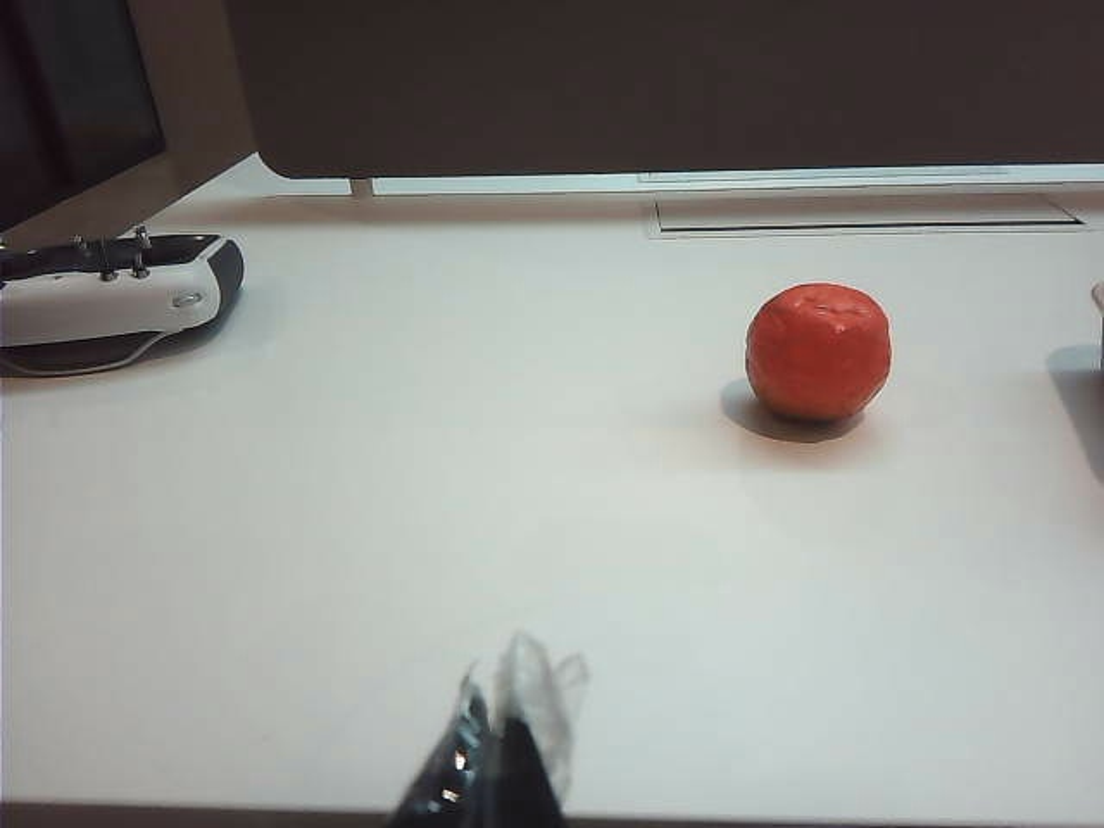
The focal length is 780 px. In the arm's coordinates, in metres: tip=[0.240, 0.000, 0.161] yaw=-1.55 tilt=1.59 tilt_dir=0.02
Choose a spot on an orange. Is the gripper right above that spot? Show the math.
Orange: pixel (818, 352)
Going straight down, the gripper lands: below the picture
Offset right in the picture ≈ 0.126 m
Offset up in the picture ≈ 0.293 m
Picture right, in the arm's axes = (cos(yaw), sin(yaw)) = (cos(-1.55), sin(-1.55)) = (0.021, -1.000)
Picture up, in the arm's axes = (-sin(yaw), cos(yaw)) = (1.000, 0.021)
Move = offset right · picture right + offset up · picture up = 0.126 · (0.021, -1.000) + 0.293 · (1.000, 0.021) = (0.296, -0.120) m
Goal = tip + move = (0.240, 0.000) + (0.296, -0.120) = (0.536, -0.120) m
Distance to move = √(0.296² + (-0.120)²) = 0.319 m
Lined up (within 0.02 m)? 0.319 ≥ 0.02, so no
